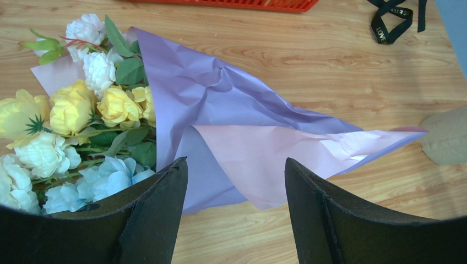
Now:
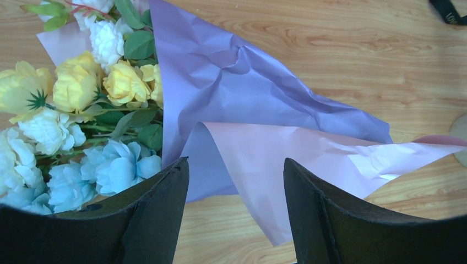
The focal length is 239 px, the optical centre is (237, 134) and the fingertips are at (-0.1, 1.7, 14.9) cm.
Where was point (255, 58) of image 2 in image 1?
[236, 76]
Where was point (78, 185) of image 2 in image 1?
[75, 203]
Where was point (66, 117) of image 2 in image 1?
[62, 140]
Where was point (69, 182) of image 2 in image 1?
[67, 200]
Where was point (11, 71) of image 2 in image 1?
[11, 99]
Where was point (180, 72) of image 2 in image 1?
[170, 92]
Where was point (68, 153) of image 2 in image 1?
[62, 177]
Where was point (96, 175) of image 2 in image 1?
[93, 191]
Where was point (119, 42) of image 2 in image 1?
[111, 69]
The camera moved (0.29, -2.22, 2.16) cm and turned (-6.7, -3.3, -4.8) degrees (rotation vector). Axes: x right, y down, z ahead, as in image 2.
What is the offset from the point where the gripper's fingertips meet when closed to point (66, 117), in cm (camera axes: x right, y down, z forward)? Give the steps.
In image 1: (62, 140)
Lens distortion: small
Without the rotation = (62, 140) rotated by (6.7, 3.3, 4.8) degrees = (82, 99)
Parallax in y = 99 - 117 = -18 px
Pixels from centre = 99 - 134 = -35 px
Depth = (focal length * move down - pixels from centre * move ahead) / parallax = (239 * (-2.22) - (-35) * 2.16) / (-18) = (-530.58 - (-75.6)) / (-18) = -454.98 / (-18) = 25.3 cm
Right of the camera ≈ -18.4 cm
Down from the camera ≈ -1.8 cm
Offset = (right, down, depth) - fingertips = (-18.4, -1.8, 25.3) - (-0.1, 1.7, 14.9) = (-18.3, -3.5, 10.4) cm
Would the fingertips close on that exact spot? no
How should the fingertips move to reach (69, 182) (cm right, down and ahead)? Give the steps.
In image 1: (67, 200)
Lens distortion: small
Without the rotation = (67, 200) rotated by (6.7, 3.3, 4.8) degrees = (87, 156)
Parallax in y = 156 - 182 = -26 px
Pixels from centre = 156 - 134 = 22 px
Depth = (focal length * move down - pixels from centre * move ahead) / parallax = (239 * (-2.22) - 22 * 2.16) / (-26) = (-530.58 - 47.52) / (-26) = -578.1 / (-26) = 22.2 cm
Right of the camera ≈ -15.9 cm
Down from the camera ≈ 4.5 cm
Offset = (right, down, depth) - fingertips = (-15.9, 4.5, 22.2) - (-0.1, 1.7, 14.9) = (-15.8, 2.8, 7.3) cm
Would the fingertips close on that exact spot? no
